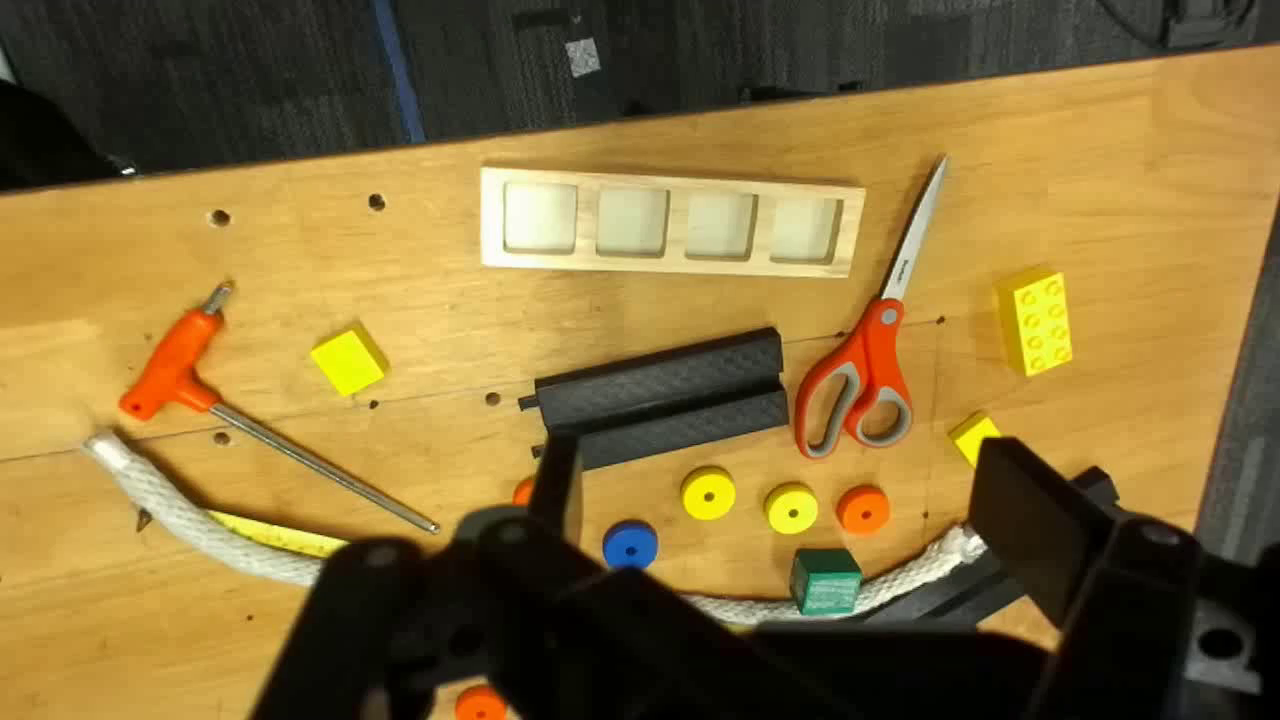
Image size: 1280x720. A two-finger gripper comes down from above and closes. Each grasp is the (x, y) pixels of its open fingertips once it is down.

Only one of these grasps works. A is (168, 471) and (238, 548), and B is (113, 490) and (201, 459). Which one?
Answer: B

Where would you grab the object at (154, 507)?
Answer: [[180, 543], [232, 482]]

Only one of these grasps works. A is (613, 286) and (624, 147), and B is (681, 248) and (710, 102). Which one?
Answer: A

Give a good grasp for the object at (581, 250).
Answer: [[669, 282], [682, 155]]

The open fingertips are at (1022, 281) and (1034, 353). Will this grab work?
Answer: No

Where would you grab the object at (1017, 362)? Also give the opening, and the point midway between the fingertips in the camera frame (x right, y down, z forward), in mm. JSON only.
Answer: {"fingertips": [[989, 333], [1067, 303]], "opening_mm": 54, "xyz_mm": [251, -29, 477]}

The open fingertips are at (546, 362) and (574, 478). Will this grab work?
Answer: No

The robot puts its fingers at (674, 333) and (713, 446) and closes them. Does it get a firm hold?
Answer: Yes

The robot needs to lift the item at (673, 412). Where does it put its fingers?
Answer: [[651, 338], [673, 455]]

